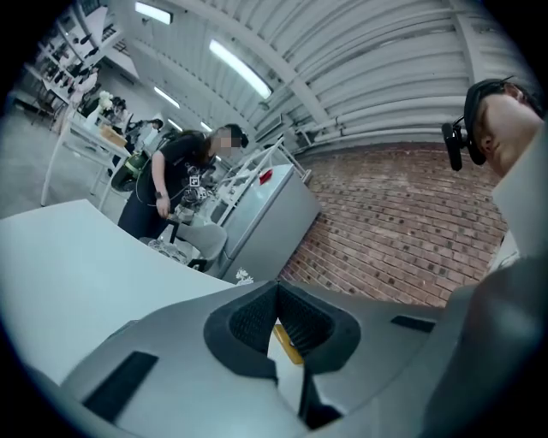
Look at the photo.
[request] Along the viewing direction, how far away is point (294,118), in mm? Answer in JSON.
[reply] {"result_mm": 2015}
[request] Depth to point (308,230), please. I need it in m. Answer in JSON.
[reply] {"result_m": 1.319}
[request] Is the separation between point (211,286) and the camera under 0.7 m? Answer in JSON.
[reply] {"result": true}
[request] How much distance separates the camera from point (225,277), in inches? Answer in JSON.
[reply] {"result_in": 36.0}
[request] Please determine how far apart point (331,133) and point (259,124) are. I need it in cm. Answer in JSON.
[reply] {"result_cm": 190.1}
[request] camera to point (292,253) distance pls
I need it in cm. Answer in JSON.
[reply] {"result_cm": 129.8}
